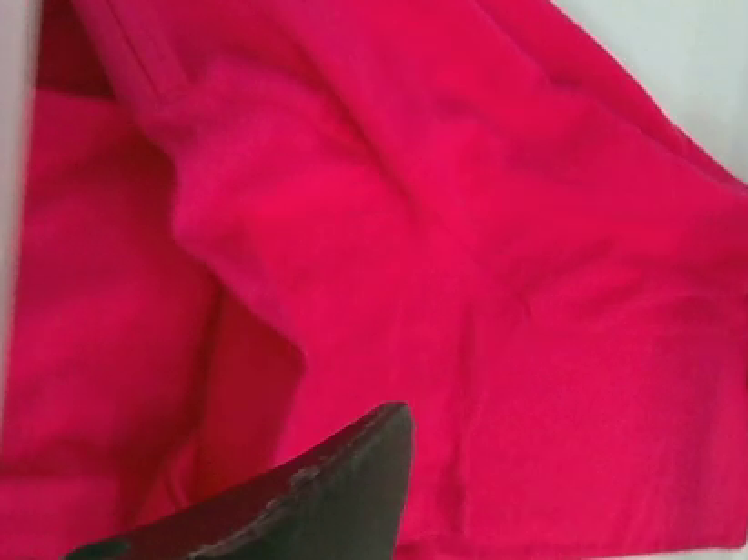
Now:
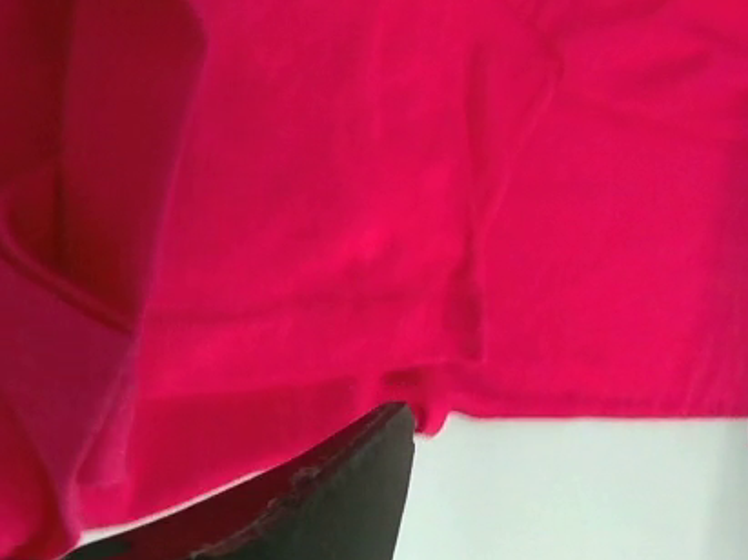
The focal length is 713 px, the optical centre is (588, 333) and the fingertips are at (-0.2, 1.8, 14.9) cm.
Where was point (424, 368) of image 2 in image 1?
[420, 540]
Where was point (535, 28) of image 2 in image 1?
[511, 285]
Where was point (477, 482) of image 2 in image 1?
out of view
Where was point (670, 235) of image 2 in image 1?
[613, 414]
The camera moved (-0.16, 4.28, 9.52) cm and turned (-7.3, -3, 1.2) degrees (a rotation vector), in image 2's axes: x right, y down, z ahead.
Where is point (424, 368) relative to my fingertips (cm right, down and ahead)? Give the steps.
Match in image 1: (420, 540)
Lens distortion: small
With the camera's turn undone = (420, 540) rotated by (7.3, 3, -1.2) degrees = (466, 446)
Shift in y = 446 - 368 = 78 px
Pixels from centre = 446 - 333 = 113 px
Depth = (focal length * move down - pixels from centre * move ahead) / shift = (713 * 4.28 - 113 * 9.52) / 78 = (3051.64 - 1075.76) / 78 = 1975.88 / 78 = 25.3 cm
Right of the camera = (x - centre x) * depth / focal length = (424 - 588) * 25.3 / 713 = -5.8 cm
Down from the camera = (y - centre y) * depth / focal length = (368 - 333) * 25.3 / 713 = 1.2 cm
From the fingertips = (right, down, depth) - fingertips = (-5.8, 1.2, 25.3) - (-0.2, 1.8, 14.9) = (-5.6, -0.6, 10.4) cm
Would closing now pinch that exact spot? no
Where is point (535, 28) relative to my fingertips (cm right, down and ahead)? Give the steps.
Match in image 1: (511, 285)
Lens distortion: small
With the camera's turn undone = (511, 285) rotated by (7.3, 3, -1.2) degrees = (546, 194)
Shift in y = 194 - 28 = 166 px
Pixels from centre = 194 - 333 = -139 px
Depth = (focal length * move down - pixels from centre * move ahead) / shift = (713 * 4.28 - (-139) * 9.52) / 166 = (3051.64 - (-1323.28)) / 166 = 4374.92 / 166 = 26.4 cm
Right of the camera = (x - centre x) * depth / focal length = (535 - 588) * 26.4 / 713 = -2.0 cm
Down from the camera = (y - centre y) * depth / focal length = (28 - 333) * 26.4 / 713 = -11.3 cm
From the fingertips = (right, down, depth) - fingertips = (-2.0, -11.3, 26.4) - (-0.2, 1.8, 14.9) = (-1.8, -13.1, 11.5) cm
Would closing now pinch that exact spot? no
